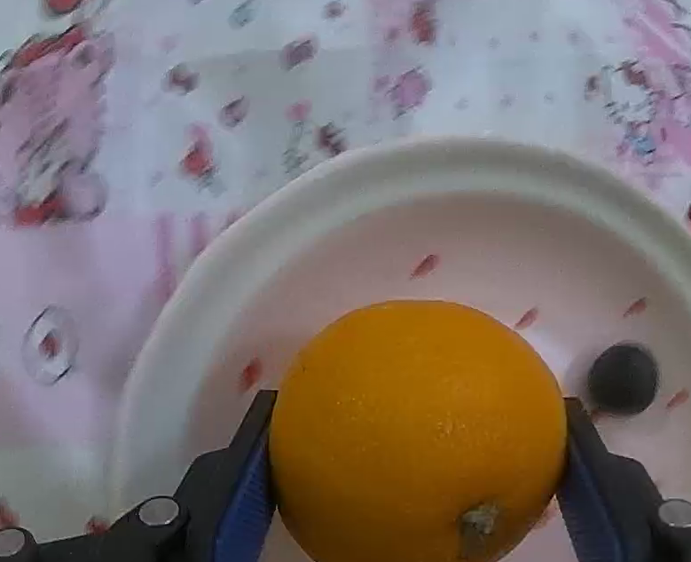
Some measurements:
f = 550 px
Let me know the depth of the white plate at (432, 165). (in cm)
It's 14 centimeters away.

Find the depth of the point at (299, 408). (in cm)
Roughly 9 centimeters.

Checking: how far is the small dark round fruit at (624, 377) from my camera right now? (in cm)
15 centimeters.

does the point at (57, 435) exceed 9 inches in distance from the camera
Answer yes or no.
No.

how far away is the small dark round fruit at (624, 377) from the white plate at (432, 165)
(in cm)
Straight line: 9 centimeters.

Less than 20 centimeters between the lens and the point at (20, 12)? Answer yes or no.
Yes.

